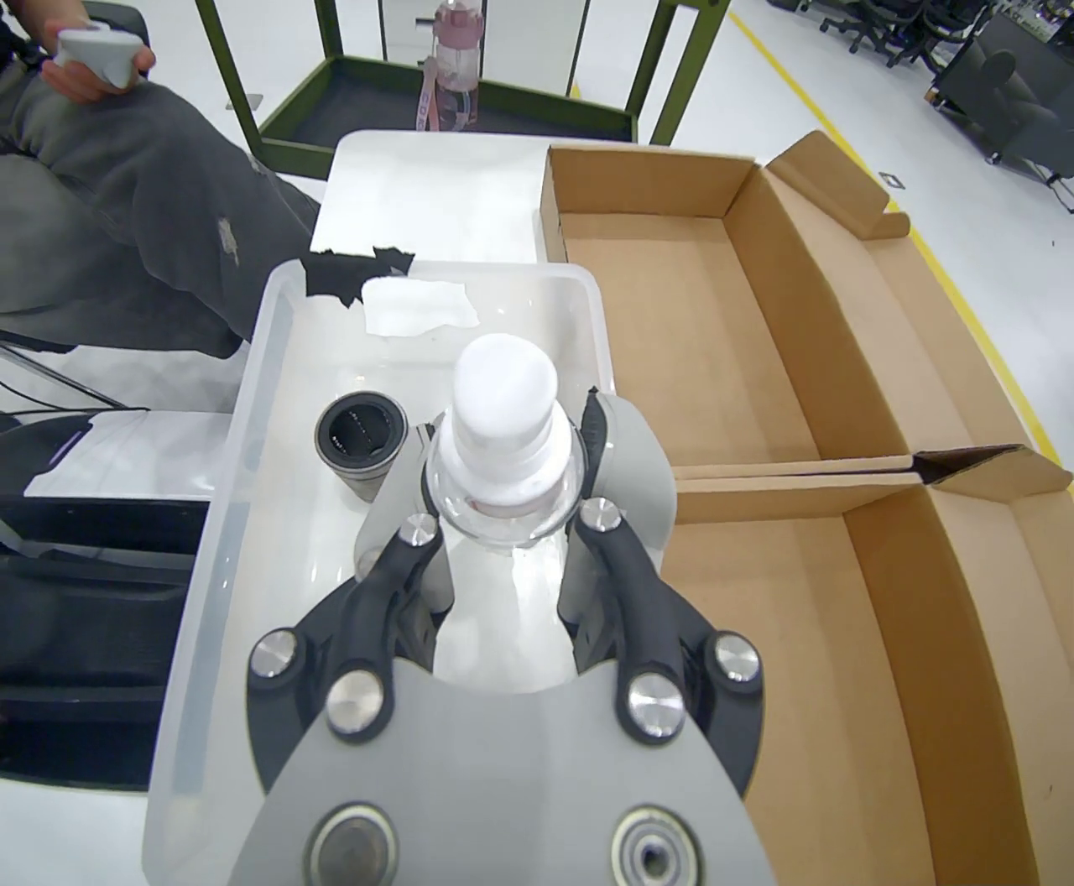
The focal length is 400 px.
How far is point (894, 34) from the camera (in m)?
2.452
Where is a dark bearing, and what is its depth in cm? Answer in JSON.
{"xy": [361, 431], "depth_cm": 26.1}
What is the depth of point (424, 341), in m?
0.302
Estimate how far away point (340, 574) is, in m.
0.258
